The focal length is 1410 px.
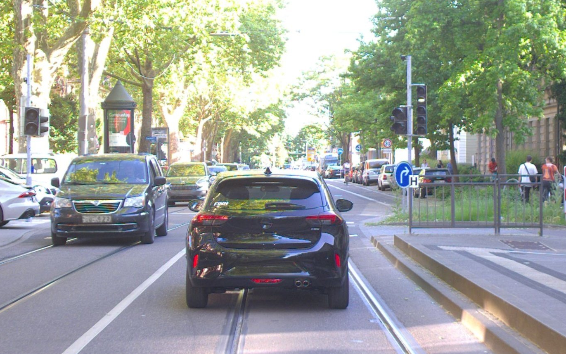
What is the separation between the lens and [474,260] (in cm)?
1690

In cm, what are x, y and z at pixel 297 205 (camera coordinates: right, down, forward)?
(15, 28, 1411)

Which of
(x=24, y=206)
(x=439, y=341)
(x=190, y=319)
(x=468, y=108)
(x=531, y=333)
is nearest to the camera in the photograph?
(x=531, y=333)

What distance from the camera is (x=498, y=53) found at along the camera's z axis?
165 feet

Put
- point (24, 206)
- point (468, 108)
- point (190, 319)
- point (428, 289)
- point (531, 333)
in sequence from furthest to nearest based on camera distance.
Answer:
1. point (468, 108)
2. point (24, 206)
3. point (428, 289)
4. point (190, 319)
5. point (531, 333)

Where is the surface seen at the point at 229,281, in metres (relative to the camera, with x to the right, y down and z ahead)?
(-0.53, 1.02, 13.93)

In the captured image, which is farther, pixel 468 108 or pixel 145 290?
pixel 468 108

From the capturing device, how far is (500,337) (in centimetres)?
1140

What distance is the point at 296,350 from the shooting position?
1148 centimetres

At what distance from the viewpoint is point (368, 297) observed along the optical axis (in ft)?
52.5

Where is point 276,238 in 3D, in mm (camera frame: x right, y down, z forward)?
(-62, 599, 13819)

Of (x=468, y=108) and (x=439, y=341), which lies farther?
(x=468, y=108)

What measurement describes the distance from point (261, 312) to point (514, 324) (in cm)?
317

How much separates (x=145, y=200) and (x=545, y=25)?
23801 mm

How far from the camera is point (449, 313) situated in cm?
1412

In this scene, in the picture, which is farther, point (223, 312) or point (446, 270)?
point (446, 270)

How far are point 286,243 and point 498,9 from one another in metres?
39.5

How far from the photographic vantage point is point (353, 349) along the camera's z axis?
11.7 meters

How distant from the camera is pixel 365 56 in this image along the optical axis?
76.4 m

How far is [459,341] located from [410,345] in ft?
1.43

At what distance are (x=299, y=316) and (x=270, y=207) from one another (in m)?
1.11

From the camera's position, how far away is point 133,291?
54.7 ft

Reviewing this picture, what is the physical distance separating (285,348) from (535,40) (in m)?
39.9
